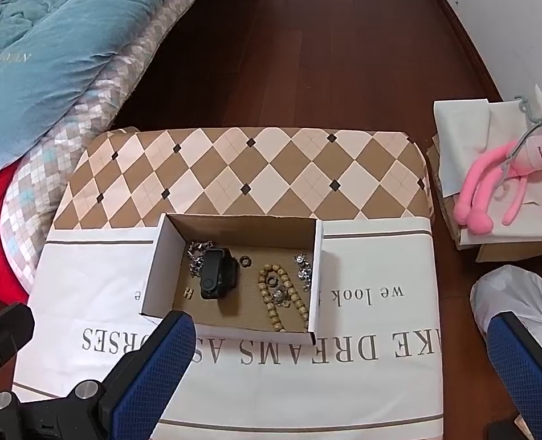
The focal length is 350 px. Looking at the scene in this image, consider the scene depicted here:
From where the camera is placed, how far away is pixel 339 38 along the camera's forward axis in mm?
1397

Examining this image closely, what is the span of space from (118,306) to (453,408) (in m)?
0.736

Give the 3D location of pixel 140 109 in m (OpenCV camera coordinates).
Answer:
(-0.545, -0.437, 1.312)

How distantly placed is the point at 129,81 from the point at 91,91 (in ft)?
0.344

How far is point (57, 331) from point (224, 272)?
27.7 cm

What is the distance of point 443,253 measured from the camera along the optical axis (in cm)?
85.0

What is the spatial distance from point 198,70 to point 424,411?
1.441 m

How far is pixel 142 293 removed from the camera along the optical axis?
0.344m

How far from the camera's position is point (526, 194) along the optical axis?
68.0 centimetres

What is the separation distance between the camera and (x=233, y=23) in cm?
156.7

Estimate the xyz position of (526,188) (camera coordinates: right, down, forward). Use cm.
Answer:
(61.3, -7.7, 68.7)

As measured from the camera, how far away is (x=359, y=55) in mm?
1320

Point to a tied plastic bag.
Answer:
(523, 311)

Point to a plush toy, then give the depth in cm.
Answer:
(520, 163), 67.0 cm

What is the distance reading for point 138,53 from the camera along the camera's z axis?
75.0 centimetres

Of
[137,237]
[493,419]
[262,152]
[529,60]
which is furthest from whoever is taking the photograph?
[529,60]

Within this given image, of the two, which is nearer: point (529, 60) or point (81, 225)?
point (81, 225)

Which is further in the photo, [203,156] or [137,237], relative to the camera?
[203,156]

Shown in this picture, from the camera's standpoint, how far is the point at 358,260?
1.329ft
